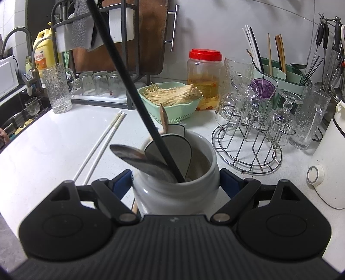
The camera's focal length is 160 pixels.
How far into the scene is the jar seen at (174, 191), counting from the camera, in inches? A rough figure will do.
Approx. 4in.

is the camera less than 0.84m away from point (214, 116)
Yes.

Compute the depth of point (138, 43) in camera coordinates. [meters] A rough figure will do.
Approx. 0.40m.

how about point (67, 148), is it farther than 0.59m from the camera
No.

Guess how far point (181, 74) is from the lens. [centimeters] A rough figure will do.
Approx. 51cm.

